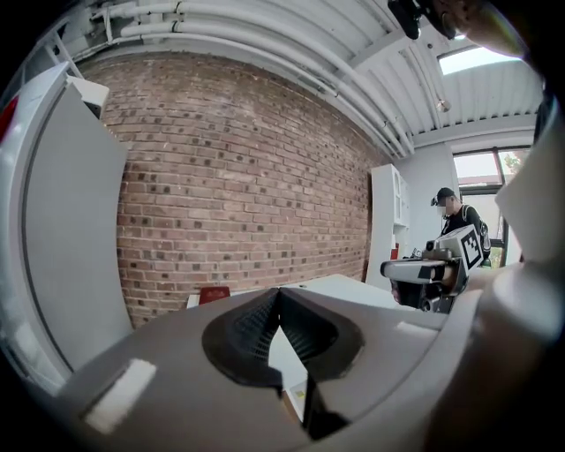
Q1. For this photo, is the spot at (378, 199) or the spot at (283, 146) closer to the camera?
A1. spot at (283, 146)

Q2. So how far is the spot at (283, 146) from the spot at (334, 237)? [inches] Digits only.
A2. 35

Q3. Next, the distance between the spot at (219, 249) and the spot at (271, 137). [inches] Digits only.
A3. 33

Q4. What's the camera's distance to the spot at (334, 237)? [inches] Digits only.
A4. 46

